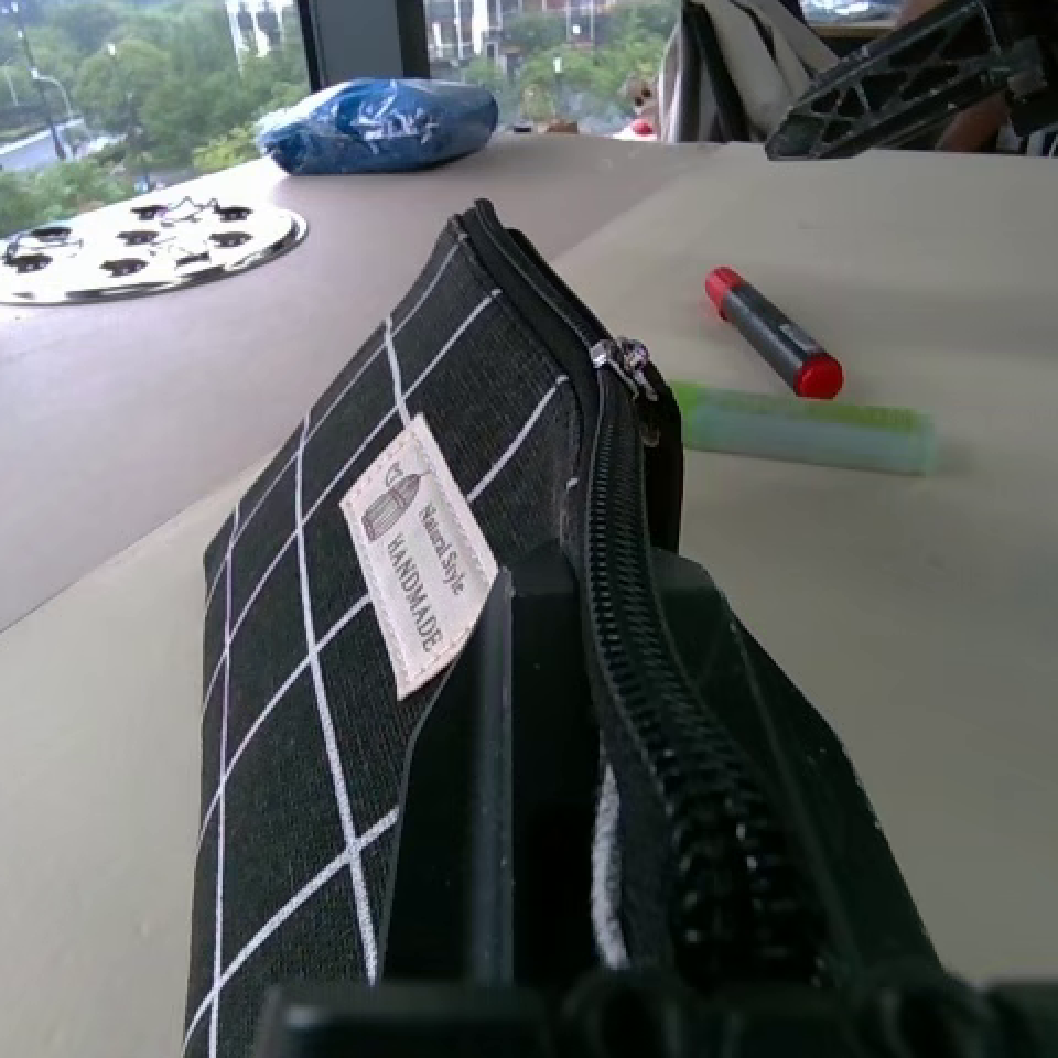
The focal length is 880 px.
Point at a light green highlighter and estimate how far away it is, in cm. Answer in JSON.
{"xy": [724, 419], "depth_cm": 29.3}
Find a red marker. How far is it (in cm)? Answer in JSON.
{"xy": [812, 373], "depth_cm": 32.0}
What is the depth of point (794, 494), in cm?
27.3
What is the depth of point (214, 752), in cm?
18.7
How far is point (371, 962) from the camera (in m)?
0.103
